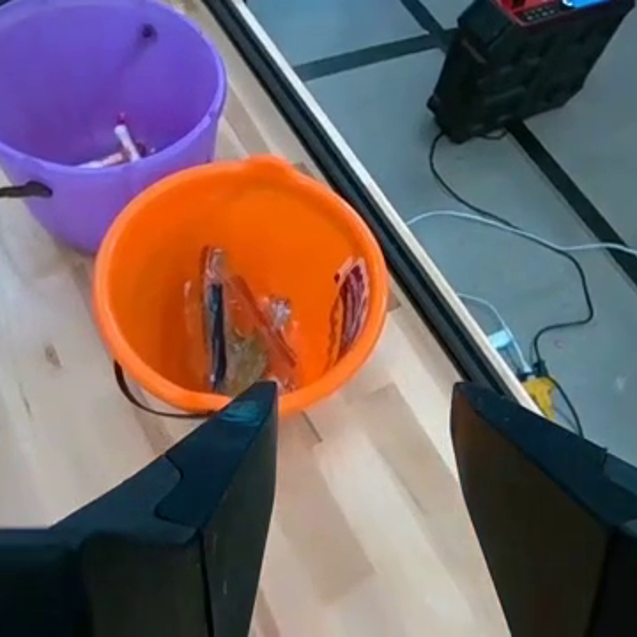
Query: Which way is the orange bucket @ [142, 275] from the fingertips, left or right, and how far (meters)?
Result: left 0.125 m
